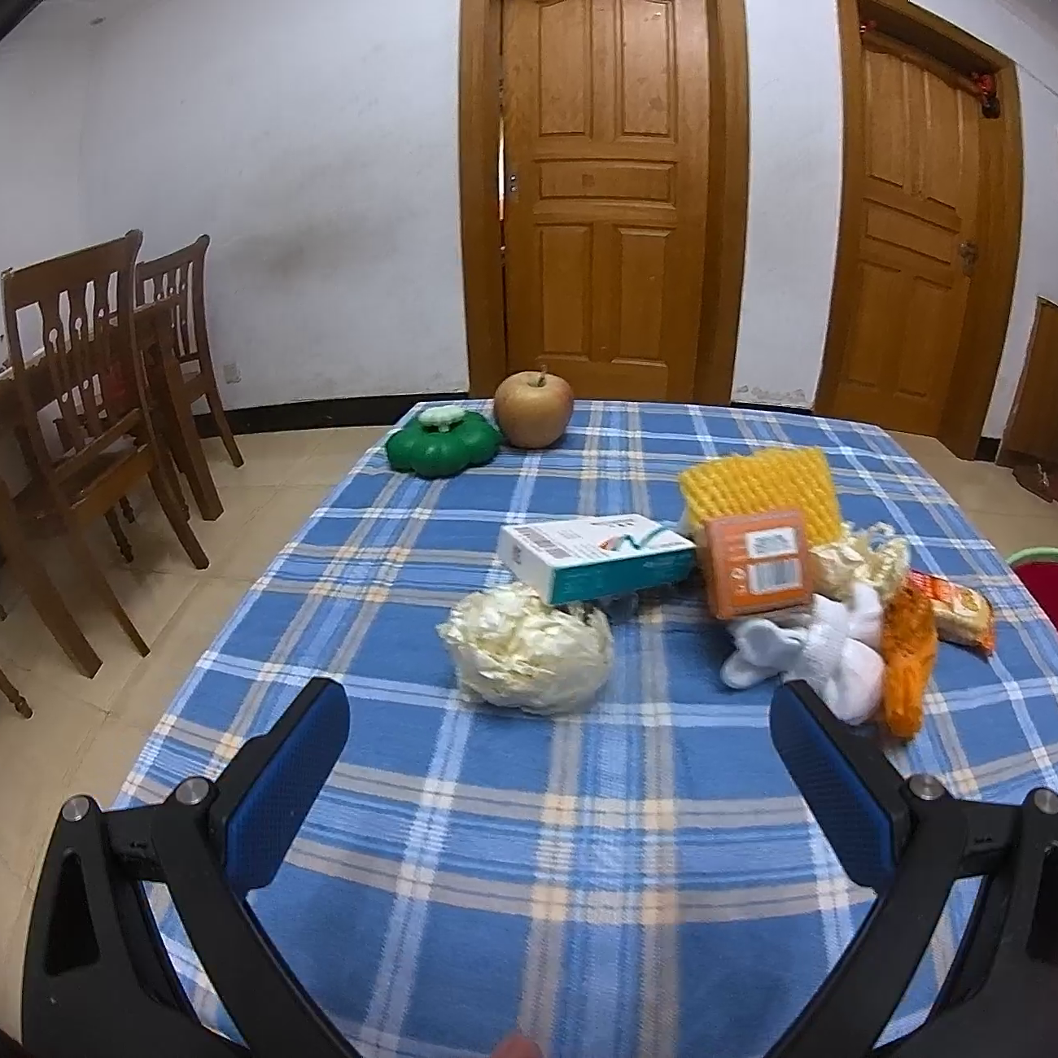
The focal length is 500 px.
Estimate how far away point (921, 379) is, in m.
1.822
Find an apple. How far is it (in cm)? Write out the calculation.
Location: (533, 409)
Edge pixels: (493, 409), (572, 409)
Size in pixels = 572 - 493 = 79 px
Real size ≈ 6.6 cm
Depth = focal length × real size / size in pixels = 500 × 6.6 / 79 = 41.8 cm
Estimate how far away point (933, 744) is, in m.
0.174
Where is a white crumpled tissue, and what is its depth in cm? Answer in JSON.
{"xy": [804, 656], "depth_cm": 19.2}
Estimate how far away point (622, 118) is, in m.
1.372
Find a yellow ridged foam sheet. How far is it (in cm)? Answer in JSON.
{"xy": [759, 485], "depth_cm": 24.9}
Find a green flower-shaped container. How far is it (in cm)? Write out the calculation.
Location: (443, 444)
Edge pixels: (388, 460), (495, 423)
Size in pixels = √((495 - 388)² + (460 - 423)²) = 113 px
Real size ≈ 9.4 cm
Depth = focal length × real size / size in pixels = 500 × 9.4 / 113 = 41.6 cm
